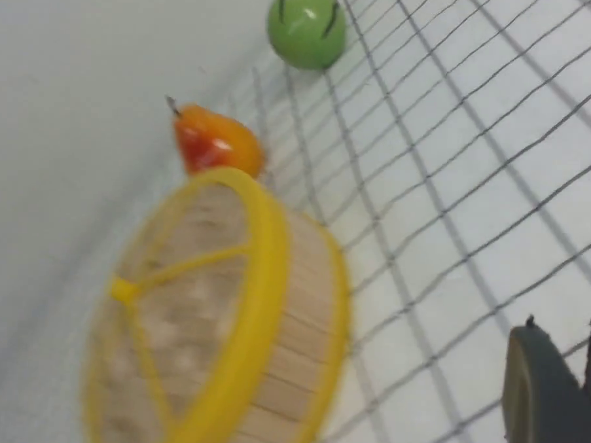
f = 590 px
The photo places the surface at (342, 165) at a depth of 48 centimeters.
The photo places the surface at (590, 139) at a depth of 30 centimeters.
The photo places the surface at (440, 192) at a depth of 37 centimeters.
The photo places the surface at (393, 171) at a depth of 42 centimeters.
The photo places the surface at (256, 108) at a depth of 71 centimeters.
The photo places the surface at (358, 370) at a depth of 37 centimeters.
